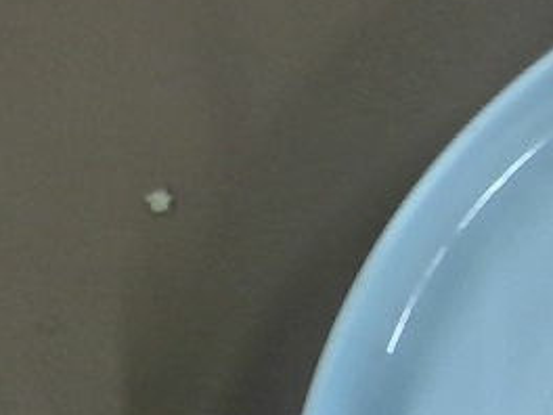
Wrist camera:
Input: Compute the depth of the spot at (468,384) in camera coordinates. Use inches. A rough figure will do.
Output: 6
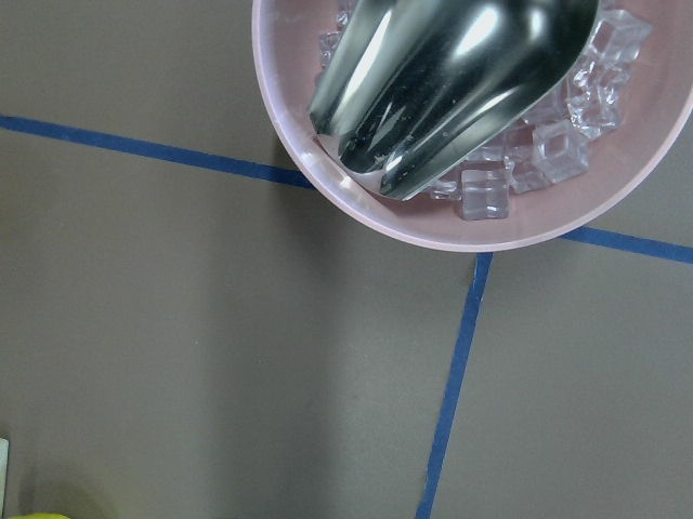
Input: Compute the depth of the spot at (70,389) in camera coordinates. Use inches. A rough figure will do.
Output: 14
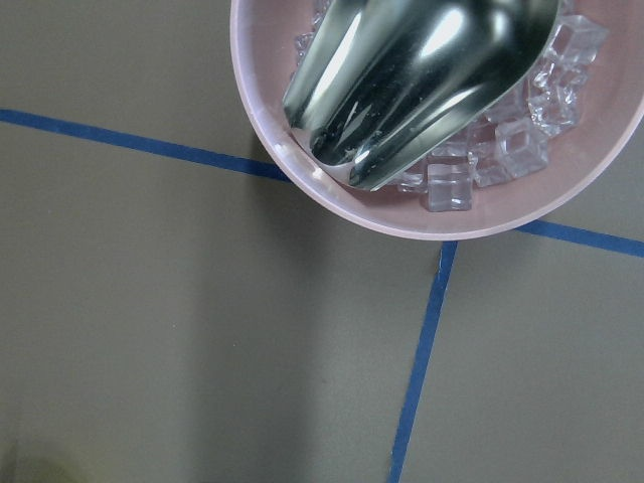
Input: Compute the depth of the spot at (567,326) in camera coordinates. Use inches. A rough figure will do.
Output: 12
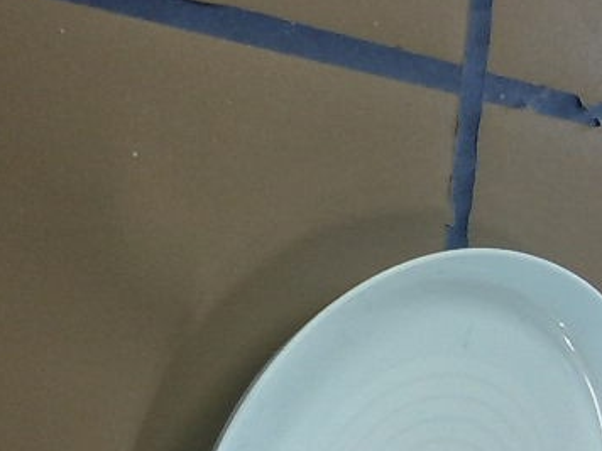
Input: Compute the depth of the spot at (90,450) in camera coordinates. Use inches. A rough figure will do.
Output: 8
